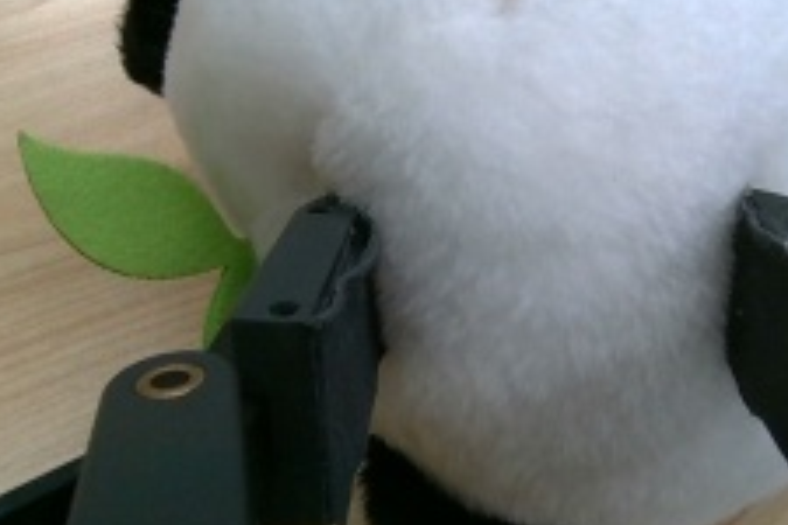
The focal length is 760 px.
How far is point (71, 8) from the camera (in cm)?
20.3
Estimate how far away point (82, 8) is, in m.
0.204
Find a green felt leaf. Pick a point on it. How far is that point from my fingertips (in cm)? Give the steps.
Where the fingertips would meet: pixel (544, 251), depth ≈ 11.2 cm
Green felt leaf: pixel (131, 211), depth ≈ 17.2 cm
Forward = object depth − fingertip depth = 17.2 − 11.2 = 6.0 cm
Right of the fingertips ≈ -8.8 cm
Down from the fingertips ≈ -0.8 cm
Total distance = √(forward² + right² + down²) = √(6.0² + (-8.8)² + (-0.8)²) = 10.7 cm
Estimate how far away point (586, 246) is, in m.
0.089
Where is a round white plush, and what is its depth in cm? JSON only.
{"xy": [558, 82], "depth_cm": 8.9}
